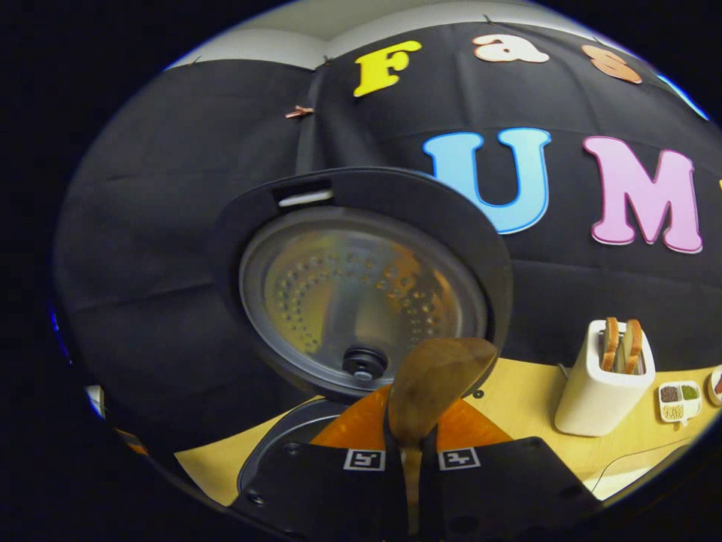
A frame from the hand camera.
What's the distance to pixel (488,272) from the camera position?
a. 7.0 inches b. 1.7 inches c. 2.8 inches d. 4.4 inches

d

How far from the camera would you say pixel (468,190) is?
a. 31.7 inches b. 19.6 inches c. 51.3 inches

b

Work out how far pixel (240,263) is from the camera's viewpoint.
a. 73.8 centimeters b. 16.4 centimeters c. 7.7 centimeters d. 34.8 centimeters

b

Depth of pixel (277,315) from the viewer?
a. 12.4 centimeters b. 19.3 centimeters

b

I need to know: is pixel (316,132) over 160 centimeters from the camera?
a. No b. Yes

a

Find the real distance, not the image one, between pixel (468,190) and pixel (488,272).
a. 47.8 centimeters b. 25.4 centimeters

a

